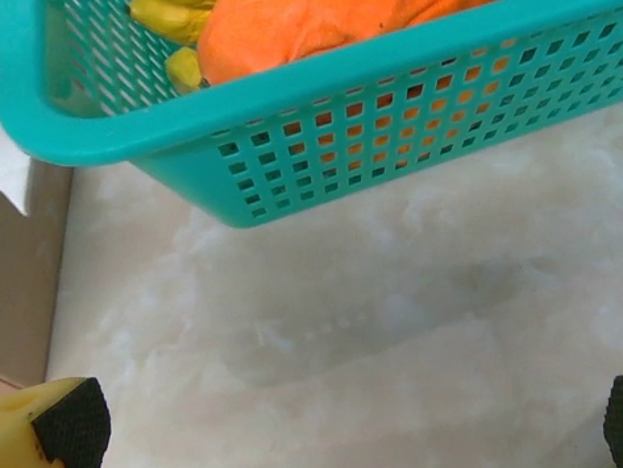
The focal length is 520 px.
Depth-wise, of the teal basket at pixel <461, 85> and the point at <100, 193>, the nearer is the teal basket at pixel <461, 85>.
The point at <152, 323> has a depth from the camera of 22.3 cm.
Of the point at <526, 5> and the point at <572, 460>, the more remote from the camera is the point at <572, 460>.
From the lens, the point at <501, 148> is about 24.0 cm away.
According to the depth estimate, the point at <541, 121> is 22.6 cm from the camera.
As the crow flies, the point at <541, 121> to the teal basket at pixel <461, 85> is 7.5 cm.
